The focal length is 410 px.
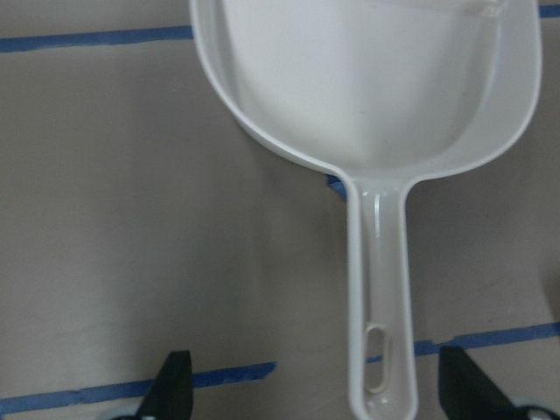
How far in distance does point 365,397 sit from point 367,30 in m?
0.242

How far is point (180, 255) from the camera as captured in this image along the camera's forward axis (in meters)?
0.275

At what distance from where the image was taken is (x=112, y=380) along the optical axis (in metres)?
0.267

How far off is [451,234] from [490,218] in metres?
0.032

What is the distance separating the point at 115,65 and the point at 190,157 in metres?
0.082

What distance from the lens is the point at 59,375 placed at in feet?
0.868

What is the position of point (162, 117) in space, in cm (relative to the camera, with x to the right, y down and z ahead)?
(-8.3, -6.5, 28.0)

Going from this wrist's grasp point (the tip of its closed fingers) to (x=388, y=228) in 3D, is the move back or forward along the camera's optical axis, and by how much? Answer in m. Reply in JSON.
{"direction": "forward", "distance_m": 0.055}

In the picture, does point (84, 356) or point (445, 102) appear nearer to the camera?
point (84, 356)

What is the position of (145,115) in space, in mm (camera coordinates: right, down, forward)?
(-94, -66, 279)

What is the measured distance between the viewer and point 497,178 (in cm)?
29.8

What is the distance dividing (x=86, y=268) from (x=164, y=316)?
0.201ft

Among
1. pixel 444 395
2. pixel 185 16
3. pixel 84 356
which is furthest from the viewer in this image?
pixel 185 16

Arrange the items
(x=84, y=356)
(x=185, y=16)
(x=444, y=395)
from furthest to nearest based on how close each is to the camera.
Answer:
(x=185, y=16) > (x=84, y=356) > (x=444, y=395)

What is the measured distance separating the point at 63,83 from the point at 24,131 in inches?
1.64

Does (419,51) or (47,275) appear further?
(419,51)

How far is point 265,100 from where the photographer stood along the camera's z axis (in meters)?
0.283

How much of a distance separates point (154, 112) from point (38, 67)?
8.3 centimetres

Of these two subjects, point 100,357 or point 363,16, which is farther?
point 363,16

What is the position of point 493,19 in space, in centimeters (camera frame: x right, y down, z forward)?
(15.6, -14.1, 29.8)

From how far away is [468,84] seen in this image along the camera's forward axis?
29.6 centimetres

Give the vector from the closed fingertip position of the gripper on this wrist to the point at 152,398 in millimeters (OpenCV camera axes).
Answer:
(-48, -6, -48)

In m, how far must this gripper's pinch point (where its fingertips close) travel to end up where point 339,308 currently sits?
0.125

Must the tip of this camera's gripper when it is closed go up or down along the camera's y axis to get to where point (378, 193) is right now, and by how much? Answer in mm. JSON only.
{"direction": "up", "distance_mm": 67}

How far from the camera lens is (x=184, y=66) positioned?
283 mm

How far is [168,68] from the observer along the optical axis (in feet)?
0.926

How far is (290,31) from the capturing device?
0.287 metres
